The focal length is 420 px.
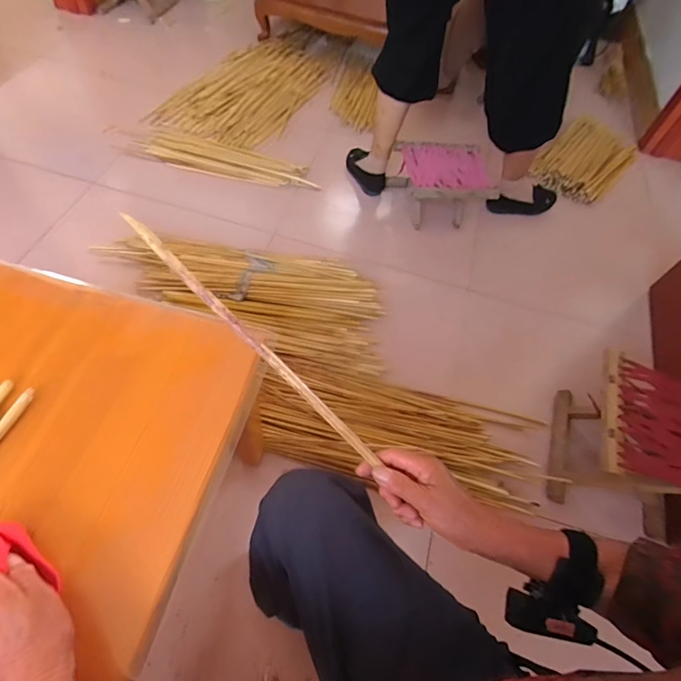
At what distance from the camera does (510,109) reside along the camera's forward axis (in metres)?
1.055

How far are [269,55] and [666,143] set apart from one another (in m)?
1.402

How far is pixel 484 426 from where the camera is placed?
94.8 centimetres

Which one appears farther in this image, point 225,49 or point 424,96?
point 225,49

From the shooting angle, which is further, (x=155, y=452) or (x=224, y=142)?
(x=224, y=142)

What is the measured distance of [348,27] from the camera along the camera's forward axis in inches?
68.62

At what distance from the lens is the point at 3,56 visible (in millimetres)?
1996

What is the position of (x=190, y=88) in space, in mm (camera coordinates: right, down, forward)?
(-506, -841, 1456)

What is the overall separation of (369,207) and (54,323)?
1.046 metres

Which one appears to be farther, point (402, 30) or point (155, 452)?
point (402, 30)

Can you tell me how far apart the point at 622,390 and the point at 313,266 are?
2.432ft

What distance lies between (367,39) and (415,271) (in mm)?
1056

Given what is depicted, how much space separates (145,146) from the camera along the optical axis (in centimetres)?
131.8

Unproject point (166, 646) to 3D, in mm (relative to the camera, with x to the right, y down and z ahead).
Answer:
(-296, 520, 680)

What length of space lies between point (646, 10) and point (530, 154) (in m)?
1.255

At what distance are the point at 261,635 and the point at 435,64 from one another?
4.252ft

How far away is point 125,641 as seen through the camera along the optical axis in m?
0.362

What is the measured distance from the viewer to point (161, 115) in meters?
1.403

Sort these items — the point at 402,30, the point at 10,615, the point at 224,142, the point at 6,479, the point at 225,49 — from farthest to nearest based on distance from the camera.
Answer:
the point at 225,49 > the point at 224,142 > the point at 402,30 > the point at 6,479 > the point at 10,615

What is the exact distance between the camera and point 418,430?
92.0 cm

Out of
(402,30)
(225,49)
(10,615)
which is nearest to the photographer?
(10,615)

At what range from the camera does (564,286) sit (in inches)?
60.03

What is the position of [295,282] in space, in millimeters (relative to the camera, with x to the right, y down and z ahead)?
(-118, -147, 1111)
